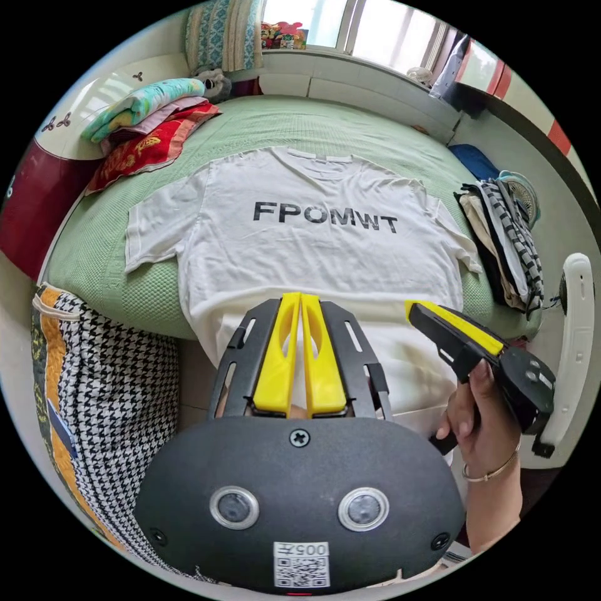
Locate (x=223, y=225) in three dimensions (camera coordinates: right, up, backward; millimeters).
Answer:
(-129, 130, -255)

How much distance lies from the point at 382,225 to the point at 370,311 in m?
0.166

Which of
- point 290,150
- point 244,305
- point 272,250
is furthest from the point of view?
point 290,150

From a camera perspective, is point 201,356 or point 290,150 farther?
point 201,356

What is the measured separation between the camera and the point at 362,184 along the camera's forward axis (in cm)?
31.3

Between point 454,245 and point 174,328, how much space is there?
585 millimetres

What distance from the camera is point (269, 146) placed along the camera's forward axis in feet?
1.091

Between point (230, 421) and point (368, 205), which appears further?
point (368, 205)

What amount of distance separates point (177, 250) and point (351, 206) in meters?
0.313

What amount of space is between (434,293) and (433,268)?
0.051m

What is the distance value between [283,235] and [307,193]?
4.22 inches

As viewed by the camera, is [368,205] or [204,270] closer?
[204,270]

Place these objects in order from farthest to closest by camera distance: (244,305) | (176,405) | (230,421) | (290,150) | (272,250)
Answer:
(176,405) → (290,150) → (272,250) → (244,305) → (230,421)

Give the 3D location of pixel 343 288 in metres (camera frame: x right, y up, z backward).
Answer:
(0.059, 0.022, -0.246)

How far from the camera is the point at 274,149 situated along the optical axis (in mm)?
328

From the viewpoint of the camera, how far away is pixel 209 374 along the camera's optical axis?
55.8 centimetres

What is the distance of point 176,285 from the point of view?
22.5 cm

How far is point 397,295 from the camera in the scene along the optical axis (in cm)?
24.9

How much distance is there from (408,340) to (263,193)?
0.340 meters

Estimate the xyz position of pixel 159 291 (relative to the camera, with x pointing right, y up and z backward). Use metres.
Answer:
(-0.222, 0.020, -0.221)

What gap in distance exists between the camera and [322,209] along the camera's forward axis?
0.916ft

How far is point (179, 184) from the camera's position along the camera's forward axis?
0.279 meters

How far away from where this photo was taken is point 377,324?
0.785 ft
